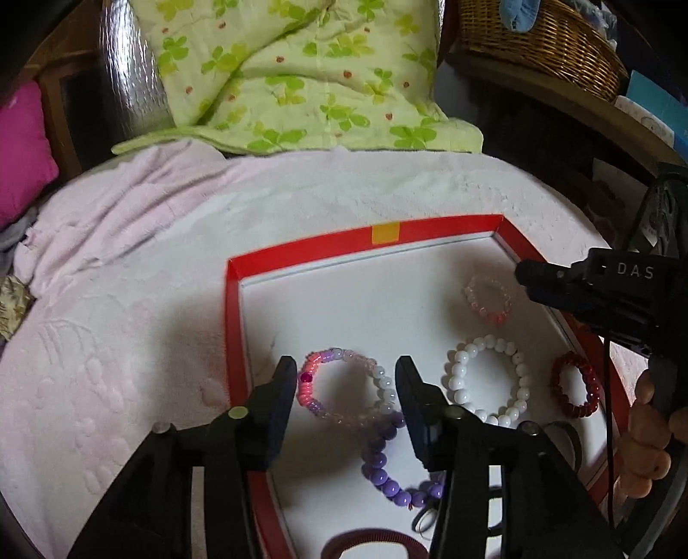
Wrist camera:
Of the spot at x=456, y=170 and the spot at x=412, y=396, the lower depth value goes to the spot at x=412, y=396.
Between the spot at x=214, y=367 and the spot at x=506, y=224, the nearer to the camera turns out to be the spot at x=214, y=367.
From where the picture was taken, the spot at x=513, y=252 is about 0.229 m away.
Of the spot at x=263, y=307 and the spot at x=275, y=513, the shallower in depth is the spot at x=275, y=513.
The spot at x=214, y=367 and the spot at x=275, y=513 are 0.104 m apart.
